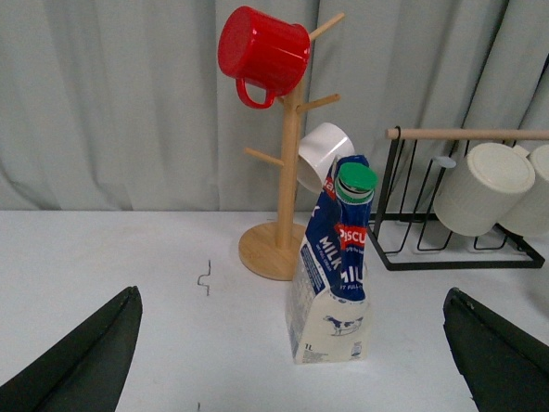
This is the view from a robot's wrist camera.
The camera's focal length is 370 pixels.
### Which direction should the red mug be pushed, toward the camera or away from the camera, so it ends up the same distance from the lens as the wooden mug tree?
away from the camera

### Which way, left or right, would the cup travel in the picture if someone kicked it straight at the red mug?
left

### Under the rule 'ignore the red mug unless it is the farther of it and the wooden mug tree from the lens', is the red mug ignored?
yes

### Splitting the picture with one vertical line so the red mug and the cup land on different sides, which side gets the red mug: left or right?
left

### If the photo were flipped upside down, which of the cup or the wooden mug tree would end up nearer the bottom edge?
the cup

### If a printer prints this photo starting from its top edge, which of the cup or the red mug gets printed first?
the red mug

